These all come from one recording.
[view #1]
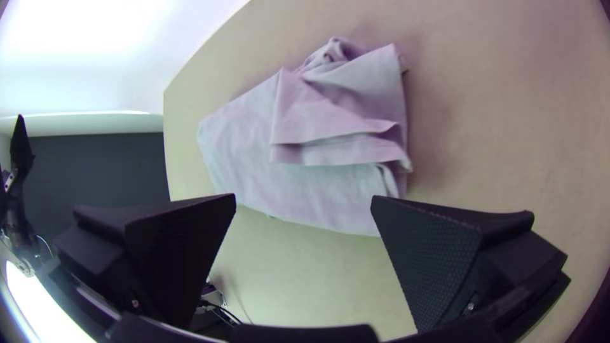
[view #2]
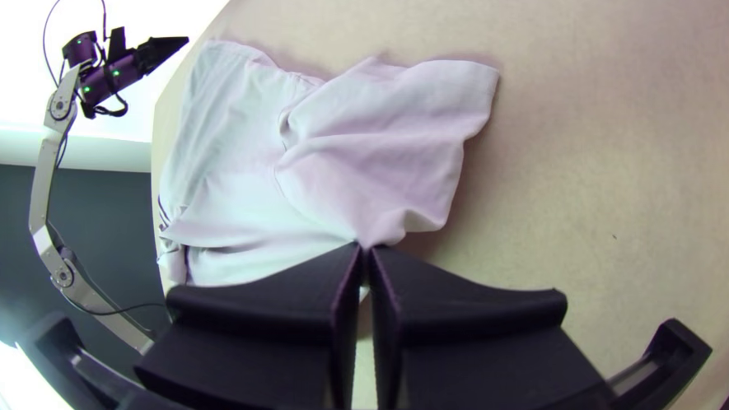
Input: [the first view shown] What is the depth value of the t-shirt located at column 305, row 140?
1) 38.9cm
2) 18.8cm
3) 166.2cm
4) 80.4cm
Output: 2
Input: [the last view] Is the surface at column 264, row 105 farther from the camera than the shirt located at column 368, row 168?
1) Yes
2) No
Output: 1
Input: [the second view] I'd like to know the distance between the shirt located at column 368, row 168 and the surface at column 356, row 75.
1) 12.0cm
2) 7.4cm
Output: 2
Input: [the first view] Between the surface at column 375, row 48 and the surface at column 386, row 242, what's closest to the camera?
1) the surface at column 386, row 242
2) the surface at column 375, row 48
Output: 1
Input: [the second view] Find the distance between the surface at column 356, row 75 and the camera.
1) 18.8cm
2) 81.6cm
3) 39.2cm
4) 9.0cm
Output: 1
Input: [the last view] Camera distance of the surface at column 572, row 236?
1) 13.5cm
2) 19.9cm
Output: 1
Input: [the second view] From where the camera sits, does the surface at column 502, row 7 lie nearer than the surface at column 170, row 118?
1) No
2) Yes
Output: 2
